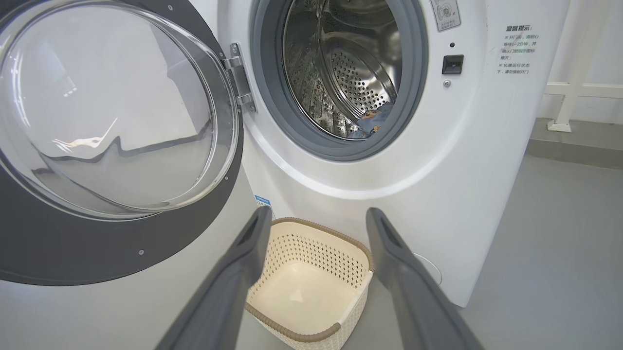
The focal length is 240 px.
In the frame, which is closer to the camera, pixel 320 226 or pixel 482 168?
pixel 482 168

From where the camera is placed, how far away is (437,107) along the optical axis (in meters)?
0.312

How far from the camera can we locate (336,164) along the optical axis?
1.552 feet

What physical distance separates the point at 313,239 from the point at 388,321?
0.220 meters

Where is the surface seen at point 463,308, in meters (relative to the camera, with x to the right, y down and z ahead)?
(0.291, 0.257, 0.448)

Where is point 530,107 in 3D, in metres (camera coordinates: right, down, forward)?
(0.228, -0.070, 0.242)

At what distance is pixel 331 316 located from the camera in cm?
49.4

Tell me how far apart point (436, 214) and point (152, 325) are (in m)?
0.640

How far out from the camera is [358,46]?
62.6 centimetres

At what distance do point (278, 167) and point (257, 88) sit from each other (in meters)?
0.178

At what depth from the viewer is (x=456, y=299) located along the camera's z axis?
0.440 meters

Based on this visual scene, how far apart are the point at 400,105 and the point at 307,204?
313 mm

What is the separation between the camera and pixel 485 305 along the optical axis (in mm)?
452

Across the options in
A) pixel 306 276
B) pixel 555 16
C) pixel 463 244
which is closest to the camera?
pixel 555 16

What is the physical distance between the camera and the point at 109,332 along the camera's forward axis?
51.8 centimetres

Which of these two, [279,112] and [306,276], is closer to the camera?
[279,112]

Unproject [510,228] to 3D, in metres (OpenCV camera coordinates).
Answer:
(0.507, 0.138, 0.596)

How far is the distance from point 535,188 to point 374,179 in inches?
24.26

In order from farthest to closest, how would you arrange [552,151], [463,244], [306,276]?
[552,151] → [306,276] → [463,244]

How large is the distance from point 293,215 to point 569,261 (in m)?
0.633

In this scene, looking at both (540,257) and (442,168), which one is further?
(540,257)

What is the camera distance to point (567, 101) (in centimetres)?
72.2

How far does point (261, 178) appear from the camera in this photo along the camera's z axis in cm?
62.4
